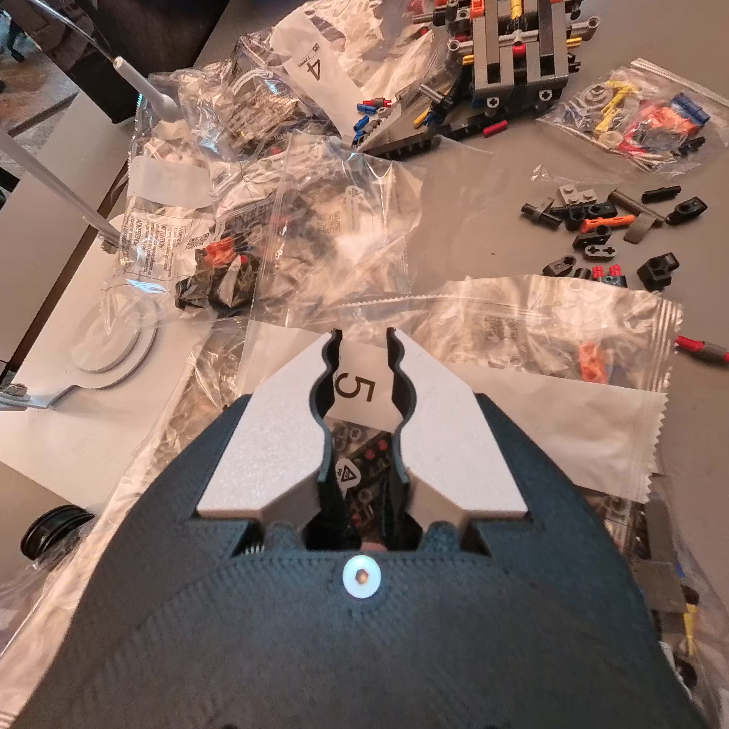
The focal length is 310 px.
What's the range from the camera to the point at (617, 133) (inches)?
about 7 in
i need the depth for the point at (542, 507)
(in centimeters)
about 6 cm
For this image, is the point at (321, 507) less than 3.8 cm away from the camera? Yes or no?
no
